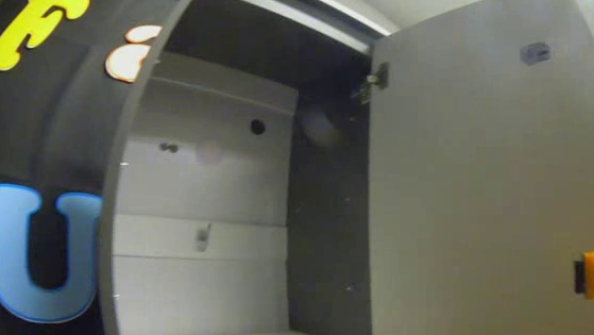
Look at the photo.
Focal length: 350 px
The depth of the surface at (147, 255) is 543 mm.
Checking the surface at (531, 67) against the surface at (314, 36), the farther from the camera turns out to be the surface at (314, 36).
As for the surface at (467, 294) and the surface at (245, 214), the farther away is the surface at (245, 214).
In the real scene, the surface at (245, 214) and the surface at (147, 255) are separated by 216 mm, point to point.
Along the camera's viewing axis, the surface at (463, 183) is 374 mm out.
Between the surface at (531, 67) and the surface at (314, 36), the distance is 363 mm.
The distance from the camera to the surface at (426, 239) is 401 mm.
